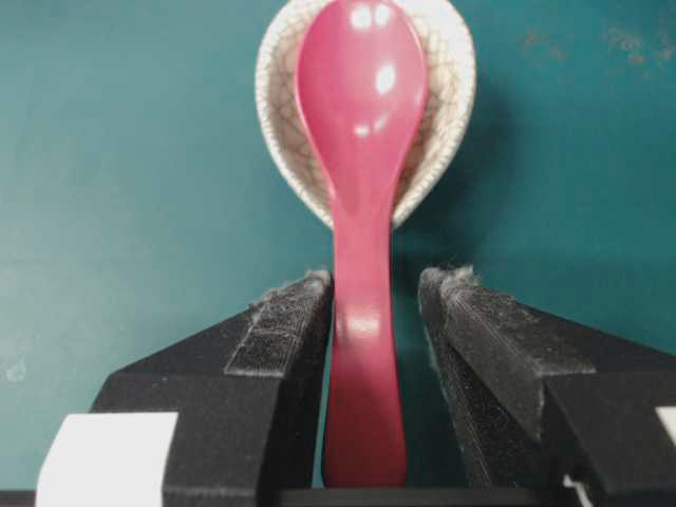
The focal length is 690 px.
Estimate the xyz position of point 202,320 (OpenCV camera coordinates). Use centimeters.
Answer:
(-3.7, 1.6, 19.3)

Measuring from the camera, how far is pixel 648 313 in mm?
185

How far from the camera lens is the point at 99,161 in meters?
0.22

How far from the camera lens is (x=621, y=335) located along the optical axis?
0.18 metres

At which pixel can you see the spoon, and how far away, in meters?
(361, 158), 0.189 meters

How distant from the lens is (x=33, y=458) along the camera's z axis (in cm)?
17.8

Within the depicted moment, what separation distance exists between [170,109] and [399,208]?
0.09m

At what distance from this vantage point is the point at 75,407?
184mm

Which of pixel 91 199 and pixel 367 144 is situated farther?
pixel 91 199

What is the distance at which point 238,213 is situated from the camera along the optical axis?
0.682ft

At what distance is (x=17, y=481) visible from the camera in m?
0.18

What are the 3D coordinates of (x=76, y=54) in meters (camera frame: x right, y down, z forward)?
(-0.091, -0.074, 0.242)

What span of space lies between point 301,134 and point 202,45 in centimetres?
6.7

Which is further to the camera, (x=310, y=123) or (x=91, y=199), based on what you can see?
(x=91, y=199)

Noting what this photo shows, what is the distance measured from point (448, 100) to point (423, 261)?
0.151ft

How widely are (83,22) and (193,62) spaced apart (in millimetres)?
48

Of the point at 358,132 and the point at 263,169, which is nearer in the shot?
the point at 358,132

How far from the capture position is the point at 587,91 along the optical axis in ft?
0.72
